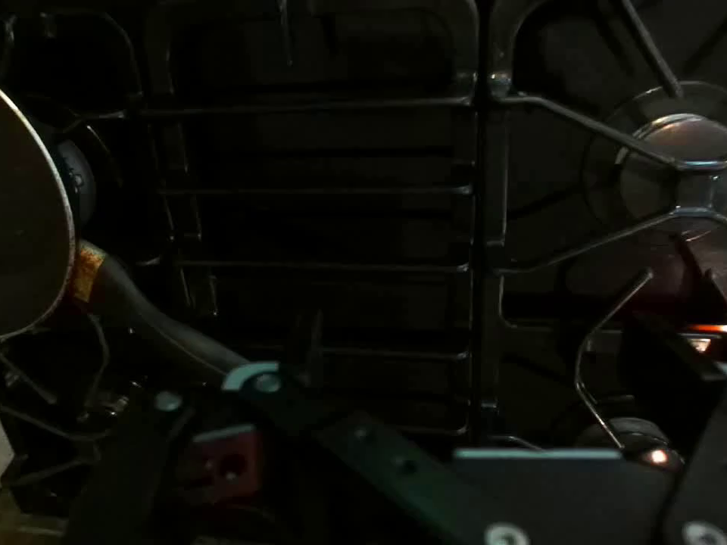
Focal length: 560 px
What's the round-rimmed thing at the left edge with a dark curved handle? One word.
Pan
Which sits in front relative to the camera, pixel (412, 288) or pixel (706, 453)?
Pixel (706, 453)
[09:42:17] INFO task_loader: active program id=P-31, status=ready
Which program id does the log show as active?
The active program id is P-31.
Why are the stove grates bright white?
They aren't white, the grates are black.
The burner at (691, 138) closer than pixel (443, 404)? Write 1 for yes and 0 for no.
1
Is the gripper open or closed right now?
It looks open, with its dark jaws spread apart at the bottom left and right of the view.
